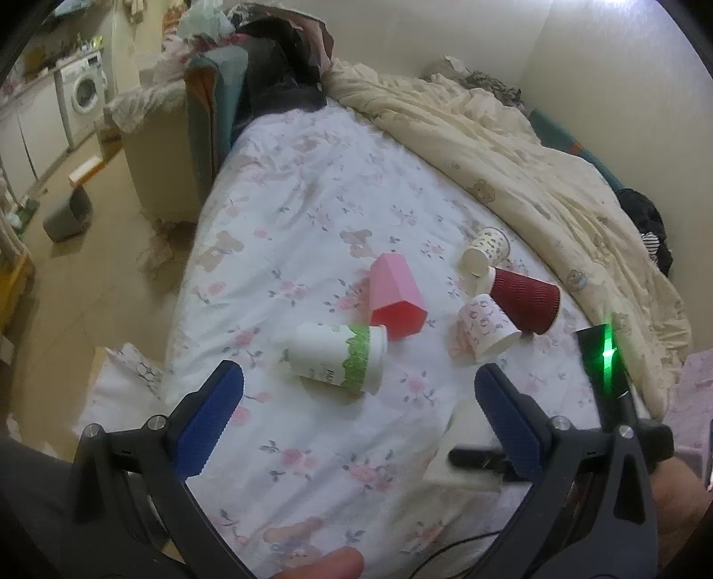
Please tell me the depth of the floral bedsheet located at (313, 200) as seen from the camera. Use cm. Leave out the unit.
43
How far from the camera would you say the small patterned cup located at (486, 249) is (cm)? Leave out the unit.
40
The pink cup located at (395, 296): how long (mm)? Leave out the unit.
104
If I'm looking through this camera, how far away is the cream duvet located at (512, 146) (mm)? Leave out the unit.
764
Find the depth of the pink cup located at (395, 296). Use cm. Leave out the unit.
29
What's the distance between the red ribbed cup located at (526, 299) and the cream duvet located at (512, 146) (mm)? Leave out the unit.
725
